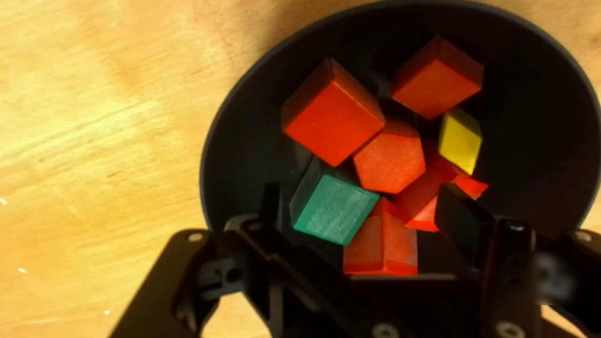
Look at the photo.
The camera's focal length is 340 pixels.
Please check if the large red block at pixel (334, 122)'s width goes beyond 30 millimetres. Yes or no?
Answer: yes
Jaw opening for the six-sided red block at pixel (391, 162)? (Unit: mm) No need to be exact. Spell it out.
Answer: forty millimetres
How far is the small yellow block at pixel (461, 141) away from the green block at pixel (335, 210)? (Unit: mm) No need to be exact. Spell it out.
Answer: seventy-six millimetres
What's the distance between the six-sided red block at pixel (391, 162) and the large red block at pixel (334, 122)? (Unit: mm) No need to be exact. Spell it out.
Answer: thirty-nine millimetres
